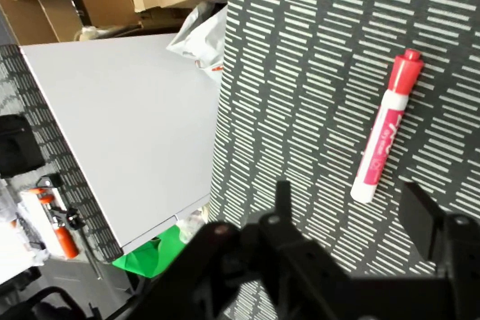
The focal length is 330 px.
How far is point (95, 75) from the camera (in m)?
0.73
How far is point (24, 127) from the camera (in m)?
0.65
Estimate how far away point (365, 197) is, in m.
0.27
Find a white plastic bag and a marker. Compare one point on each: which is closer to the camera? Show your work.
White plastic bag: at (198, 43), depth ≈ 72.3 cm
Marker: at (408, 64), depth ≈ 21.7 cm
Depths: 21.7 < 72.3
Closer: marker
